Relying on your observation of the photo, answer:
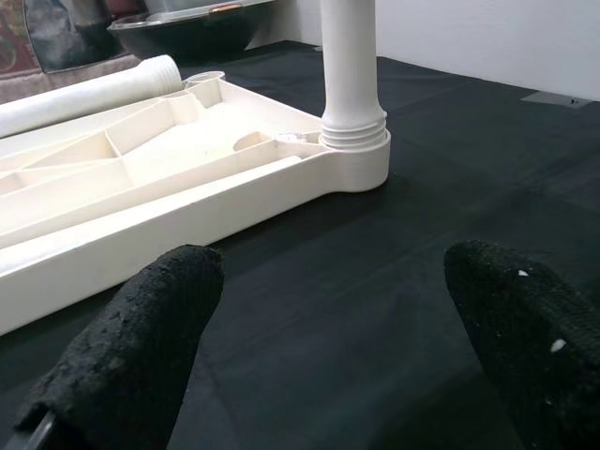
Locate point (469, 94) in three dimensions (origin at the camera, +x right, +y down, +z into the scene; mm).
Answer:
(191, -152, 441)

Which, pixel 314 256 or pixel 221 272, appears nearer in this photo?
pixel 221 272

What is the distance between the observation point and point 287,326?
190mm

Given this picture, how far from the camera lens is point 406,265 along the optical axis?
0.215 m

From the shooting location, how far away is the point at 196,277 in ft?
0.282

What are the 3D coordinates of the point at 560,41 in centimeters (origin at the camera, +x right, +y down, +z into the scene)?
(25.8, -18.5, 38.5)

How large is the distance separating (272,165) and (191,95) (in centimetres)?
21.7

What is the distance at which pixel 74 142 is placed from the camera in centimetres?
36.8

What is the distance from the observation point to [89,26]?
34.91 inches

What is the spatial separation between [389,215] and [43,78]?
0.961m

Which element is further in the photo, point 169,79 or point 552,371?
point 169,79

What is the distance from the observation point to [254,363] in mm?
175

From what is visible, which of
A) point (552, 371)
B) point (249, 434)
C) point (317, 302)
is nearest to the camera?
point (552, 371)

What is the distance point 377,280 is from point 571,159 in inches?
7.77

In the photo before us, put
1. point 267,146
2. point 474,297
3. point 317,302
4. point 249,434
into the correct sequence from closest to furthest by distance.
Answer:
point 474,297 < point 249,434 < point 317,302 < point 267,146

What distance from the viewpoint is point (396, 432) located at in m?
0.146

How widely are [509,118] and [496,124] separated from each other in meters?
0.020

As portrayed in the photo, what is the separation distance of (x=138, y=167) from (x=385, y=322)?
229 millimetres

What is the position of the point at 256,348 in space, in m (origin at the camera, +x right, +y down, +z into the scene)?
(-0.022, 0.058, 0.182)

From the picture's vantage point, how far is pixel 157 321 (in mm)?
67

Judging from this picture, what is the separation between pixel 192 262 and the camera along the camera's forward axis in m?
0.088

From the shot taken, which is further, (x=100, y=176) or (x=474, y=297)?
(x=100, y=176)

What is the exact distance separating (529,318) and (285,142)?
0.794ft
